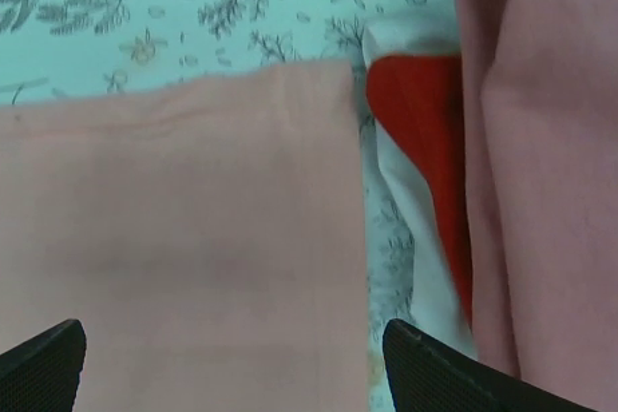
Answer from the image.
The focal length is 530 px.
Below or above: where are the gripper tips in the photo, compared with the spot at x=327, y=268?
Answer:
Below.
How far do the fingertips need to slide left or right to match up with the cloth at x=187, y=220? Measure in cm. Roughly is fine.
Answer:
2 cm left.
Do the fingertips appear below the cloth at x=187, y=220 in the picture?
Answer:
Yes.
